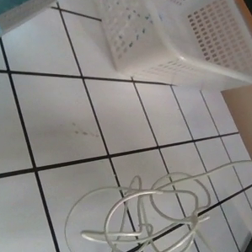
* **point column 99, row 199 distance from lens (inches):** 13.4
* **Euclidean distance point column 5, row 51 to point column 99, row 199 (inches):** 7.0
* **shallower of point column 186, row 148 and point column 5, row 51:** point column 5, row 51
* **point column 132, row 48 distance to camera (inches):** 16.3
